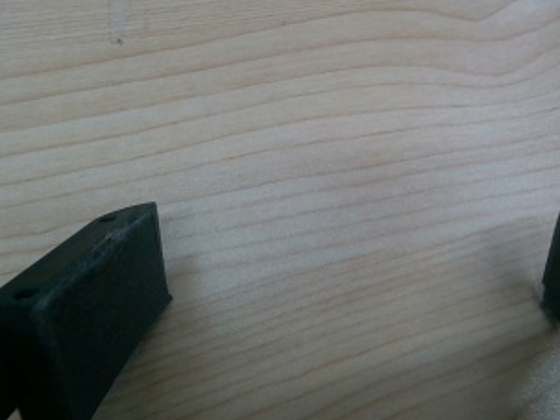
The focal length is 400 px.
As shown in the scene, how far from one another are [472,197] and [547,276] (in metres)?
0.03

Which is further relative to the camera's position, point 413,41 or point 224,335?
point 413,41

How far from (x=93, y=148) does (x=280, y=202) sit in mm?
57

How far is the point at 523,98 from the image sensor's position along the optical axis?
4.58 inches

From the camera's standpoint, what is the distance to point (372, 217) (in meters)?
0.10

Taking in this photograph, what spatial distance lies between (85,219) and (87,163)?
1.7 cm

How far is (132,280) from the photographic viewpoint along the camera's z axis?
77 millimetres

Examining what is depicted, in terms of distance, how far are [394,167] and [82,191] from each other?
86 mm

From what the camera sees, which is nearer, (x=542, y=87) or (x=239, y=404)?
(x=239, y=404)

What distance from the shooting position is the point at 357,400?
0.09 metres

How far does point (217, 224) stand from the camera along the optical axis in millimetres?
107

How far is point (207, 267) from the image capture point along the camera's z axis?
0.10 metres

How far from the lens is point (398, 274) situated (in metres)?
0.10

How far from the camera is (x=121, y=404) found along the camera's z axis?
0.09 metres

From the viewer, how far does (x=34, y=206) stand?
113 mm

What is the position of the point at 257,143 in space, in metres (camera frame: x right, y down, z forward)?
(-0.006, -0.019, 0.116)

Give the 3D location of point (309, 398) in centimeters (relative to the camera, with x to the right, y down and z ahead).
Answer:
(0.7, 4.2, 8.8)

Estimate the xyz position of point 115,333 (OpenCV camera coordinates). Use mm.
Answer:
(-29, 22, 73)

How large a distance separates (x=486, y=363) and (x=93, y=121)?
0.12 m

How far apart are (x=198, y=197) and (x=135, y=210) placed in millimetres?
27

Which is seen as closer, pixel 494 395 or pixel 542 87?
pixel 494 395
